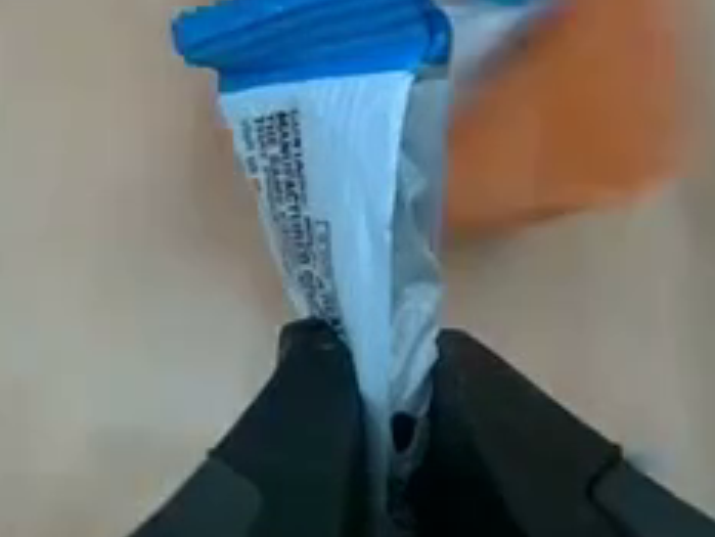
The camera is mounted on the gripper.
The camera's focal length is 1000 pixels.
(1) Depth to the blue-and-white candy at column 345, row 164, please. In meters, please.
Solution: About 0.098 m from the camera.
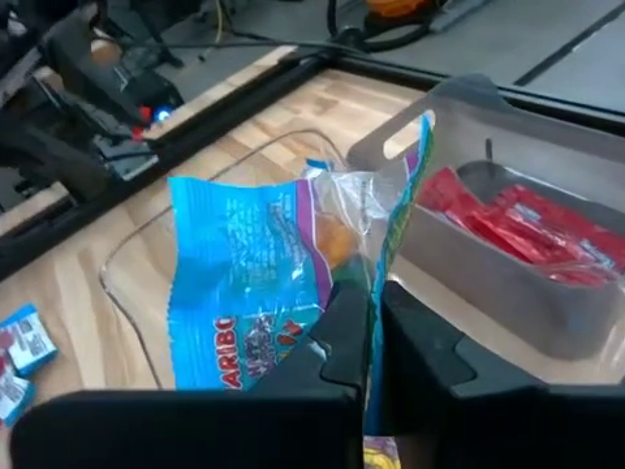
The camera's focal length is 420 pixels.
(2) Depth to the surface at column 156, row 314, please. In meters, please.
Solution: About 0.380 m from the camera.
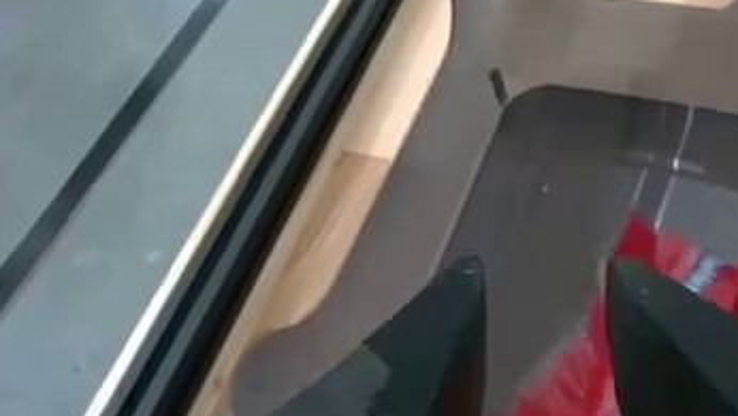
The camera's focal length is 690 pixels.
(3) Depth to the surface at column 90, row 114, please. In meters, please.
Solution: About 1.810 m from the camera.
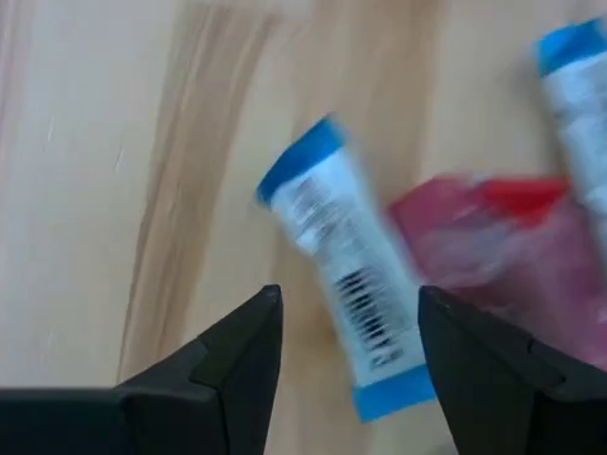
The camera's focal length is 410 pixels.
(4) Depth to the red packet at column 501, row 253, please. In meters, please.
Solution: About 0.134 m from the camera.
